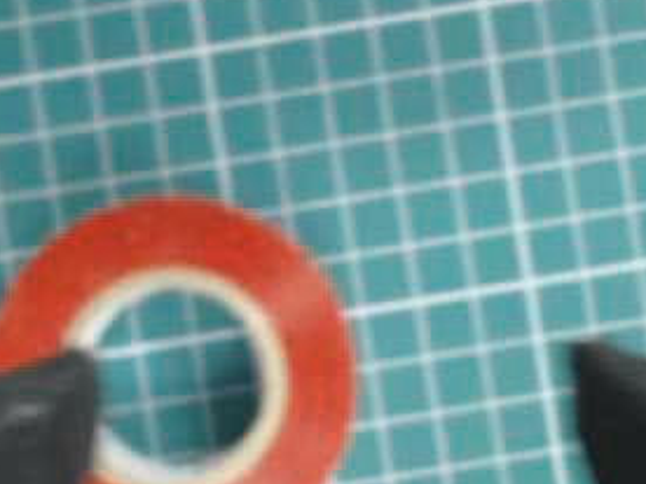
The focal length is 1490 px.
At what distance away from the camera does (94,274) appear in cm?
24.6

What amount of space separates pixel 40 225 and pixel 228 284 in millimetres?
40

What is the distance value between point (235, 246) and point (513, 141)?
5.6cm

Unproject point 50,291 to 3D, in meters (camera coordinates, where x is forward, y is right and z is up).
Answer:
(0.246, -0.045, -0.008)

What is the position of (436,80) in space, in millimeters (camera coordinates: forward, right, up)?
(266, 20, 29)

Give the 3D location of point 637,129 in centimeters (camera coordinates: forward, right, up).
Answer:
(26.6, 5.6, 2.0)

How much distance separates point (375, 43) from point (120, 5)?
4.6 centimetres

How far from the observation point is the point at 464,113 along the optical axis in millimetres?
266

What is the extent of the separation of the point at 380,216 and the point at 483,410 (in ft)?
0.13

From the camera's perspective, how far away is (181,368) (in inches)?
10.31

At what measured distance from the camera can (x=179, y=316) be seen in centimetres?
26.3

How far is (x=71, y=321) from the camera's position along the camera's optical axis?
0.25 metres

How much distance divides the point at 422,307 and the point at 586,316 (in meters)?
0.03

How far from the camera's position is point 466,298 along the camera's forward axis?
264 mm

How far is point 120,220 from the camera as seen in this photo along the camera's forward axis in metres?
0.25

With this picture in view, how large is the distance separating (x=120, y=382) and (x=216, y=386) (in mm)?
17

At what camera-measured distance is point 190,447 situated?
10.31 inches

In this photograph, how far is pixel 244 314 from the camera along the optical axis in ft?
0.81
